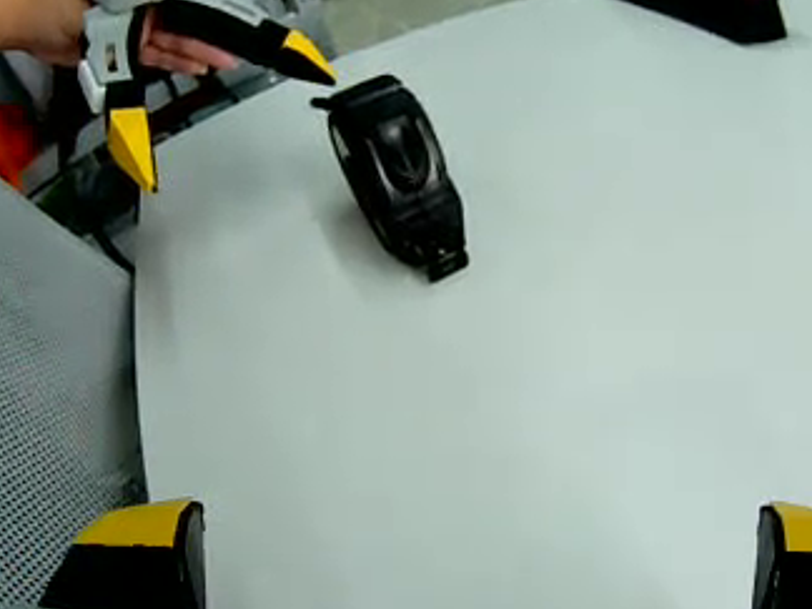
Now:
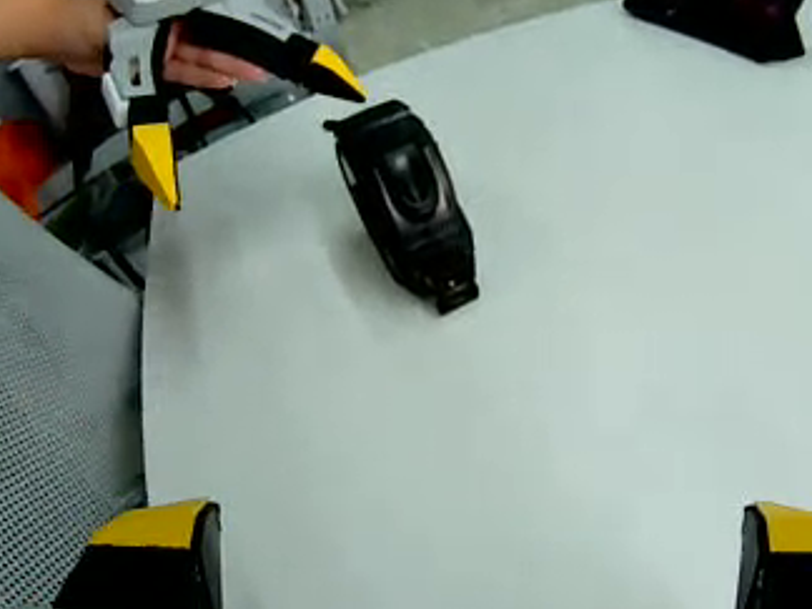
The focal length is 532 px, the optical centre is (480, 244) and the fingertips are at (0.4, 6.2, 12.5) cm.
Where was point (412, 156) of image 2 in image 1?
[404, 127]
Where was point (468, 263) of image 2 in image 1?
[458, 233]
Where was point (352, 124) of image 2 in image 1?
[342, 98]
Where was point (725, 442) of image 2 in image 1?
[712, 422]
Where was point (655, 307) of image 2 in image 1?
[640, 279]
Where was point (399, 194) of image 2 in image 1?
[392, 163]
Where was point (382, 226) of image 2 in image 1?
[373, 197]
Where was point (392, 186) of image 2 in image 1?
[385, 156]
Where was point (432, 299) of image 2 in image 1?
[423, 267]
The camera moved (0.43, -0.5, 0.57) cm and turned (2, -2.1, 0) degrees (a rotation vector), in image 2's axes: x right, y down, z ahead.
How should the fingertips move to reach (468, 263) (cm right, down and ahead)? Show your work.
Same point in image 1: (458, 233)
Lens distortion: too large to triangulate
Depth ≈ 26.5 cm
Right of the camera = (x − centre x) × depth ÷ focal length = (468 − 480) × 26.5 ÷ 532 = -0.6 cm
Down from the camera = (y − centre y) × depth ÷ focal length = (263 − 244) × 26.5 ÷ 532 = 0.9 cm
From the fingertips = (right, down, depth) − fingertips = (-0.6, 0.9, 26.5) − (0.4, 6.2, 12.5) = (-1.0, -5.3, 14.0) cm
Between the fingers? no
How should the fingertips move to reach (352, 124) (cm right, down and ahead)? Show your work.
Same point in image 1: (342, 98)
Lens distortion: too large to triangulate
Depth ≈ 27.4 cm
Right of the camera ≈ -6.9 cm
Down from the camera ≈ -6.5 cm
From the fingertips = (right, down, depth) − fingertips = (-6.9, -6.5, 27.4) − (0.4, 6.2, 12.5) = (-7.3, -12.7, 14.9) cm
Between the fingers? no
